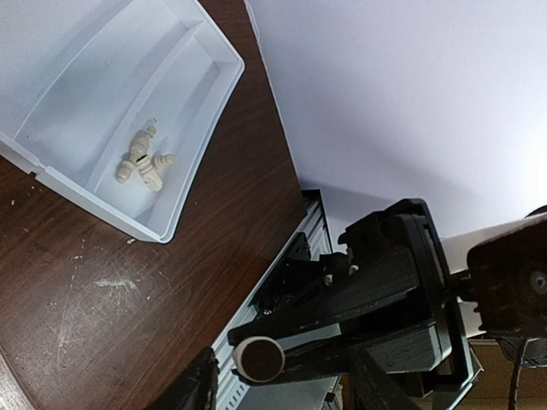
Compared with the fingertips, the white plastic tray @ <141, 63> sits off to the side by 156 millimeters to the left.
The axial distance from the jaws to the white plastic tray @ <141, 63> is 239 millimeters.
